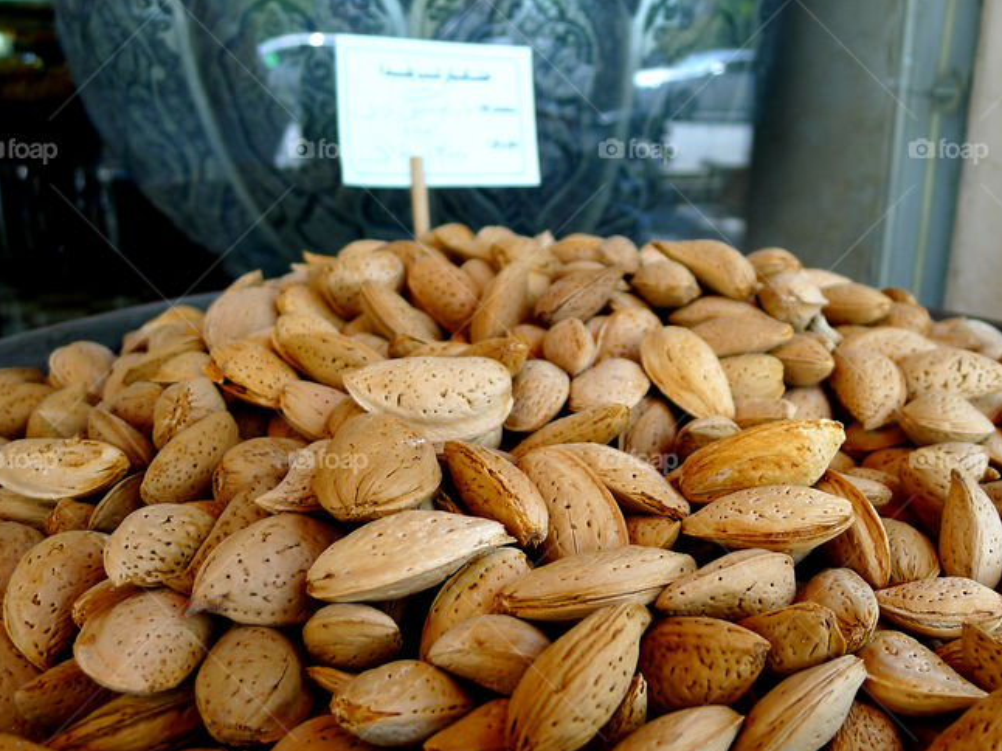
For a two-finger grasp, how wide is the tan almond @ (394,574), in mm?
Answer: I'd estimate 14 mm.
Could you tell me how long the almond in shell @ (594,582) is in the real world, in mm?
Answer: close to 33 mm
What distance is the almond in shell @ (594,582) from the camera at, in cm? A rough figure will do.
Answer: Close to 17 cm.
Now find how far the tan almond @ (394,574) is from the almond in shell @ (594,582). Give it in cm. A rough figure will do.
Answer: Around 3 cm.
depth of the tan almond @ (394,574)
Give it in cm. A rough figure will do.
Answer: It's 17 cm away.
